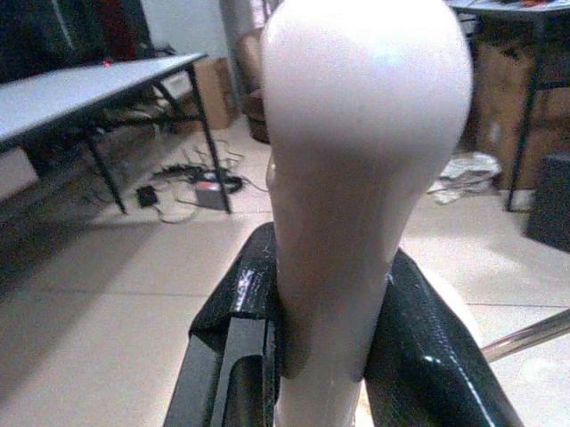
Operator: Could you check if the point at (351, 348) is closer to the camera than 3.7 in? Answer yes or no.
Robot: Yes.
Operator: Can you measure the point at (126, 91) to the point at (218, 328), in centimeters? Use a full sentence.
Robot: The segment joining the point at (126, 91) and the point at (218, 328) has a length of 98 cm.
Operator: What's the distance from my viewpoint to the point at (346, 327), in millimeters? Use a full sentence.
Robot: Measured from the camera, the point at (346, 327) is 63 mm away.
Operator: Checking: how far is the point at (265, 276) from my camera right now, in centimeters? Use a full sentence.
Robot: The distance between the lens and the point at (265, 276) is 6 cm.
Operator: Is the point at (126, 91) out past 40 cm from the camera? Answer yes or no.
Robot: Yes.
